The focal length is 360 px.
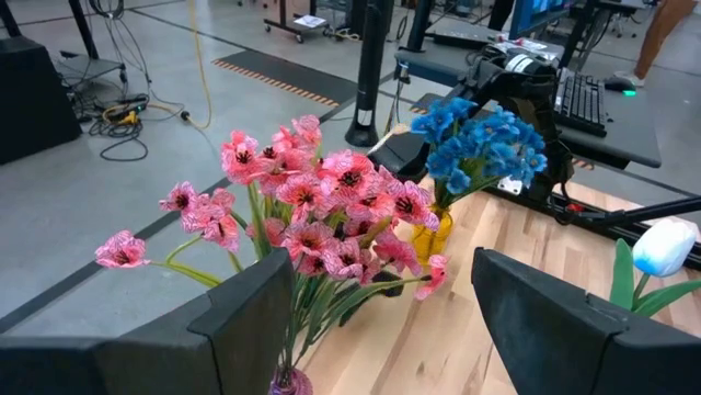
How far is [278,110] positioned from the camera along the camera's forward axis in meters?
2.799

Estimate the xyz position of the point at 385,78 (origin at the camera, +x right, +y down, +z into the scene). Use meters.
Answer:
(0.291, -1.125, 3.263)

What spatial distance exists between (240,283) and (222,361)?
2.1 cm

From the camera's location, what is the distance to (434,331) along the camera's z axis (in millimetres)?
546

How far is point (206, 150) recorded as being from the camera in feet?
7.520

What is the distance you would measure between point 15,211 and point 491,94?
7.389 feet

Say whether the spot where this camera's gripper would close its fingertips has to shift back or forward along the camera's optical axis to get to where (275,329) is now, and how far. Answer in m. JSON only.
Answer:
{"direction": "back", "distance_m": 0.022}

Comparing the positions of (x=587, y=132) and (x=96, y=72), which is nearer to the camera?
(x=587, y=132)

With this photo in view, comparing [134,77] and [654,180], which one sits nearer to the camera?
[654,180]

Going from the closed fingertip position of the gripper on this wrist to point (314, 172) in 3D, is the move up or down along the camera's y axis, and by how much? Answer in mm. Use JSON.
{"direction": "up", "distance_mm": 37}

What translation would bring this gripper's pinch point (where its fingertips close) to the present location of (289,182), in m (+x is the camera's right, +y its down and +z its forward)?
(-0.048, -0.030, 0.103)

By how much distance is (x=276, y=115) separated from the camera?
2722mm

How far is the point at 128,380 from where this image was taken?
3.9 cm

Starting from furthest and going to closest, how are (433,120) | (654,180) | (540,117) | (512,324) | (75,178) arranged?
(654,180) > (75,178) > (540,117) > (433,120) > (512,324)

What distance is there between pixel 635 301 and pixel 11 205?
2.452 m

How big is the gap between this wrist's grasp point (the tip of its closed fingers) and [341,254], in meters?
0.115

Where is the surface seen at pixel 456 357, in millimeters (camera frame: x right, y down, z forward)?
(151, 229, 518)

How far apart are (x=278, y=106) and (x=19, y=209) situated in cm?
171.3

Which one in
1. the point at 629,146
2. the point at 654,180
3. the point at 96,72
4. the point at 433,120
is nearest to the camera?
the point at 433,120

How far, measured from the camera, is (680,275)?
2.265 feet

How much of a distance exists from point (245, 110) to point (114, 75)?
4.019 feet

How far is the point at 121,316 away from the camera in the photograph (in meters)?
1.387

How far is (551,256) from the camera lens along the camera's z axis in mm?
697

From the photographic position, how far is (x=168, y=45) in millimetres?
3539

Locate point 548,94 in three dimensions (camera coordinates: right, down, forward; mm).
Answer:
(284, -154, 513)

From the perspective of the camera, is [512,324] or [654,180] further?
[654,180]

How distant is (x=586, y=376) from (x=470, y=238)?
681 mm
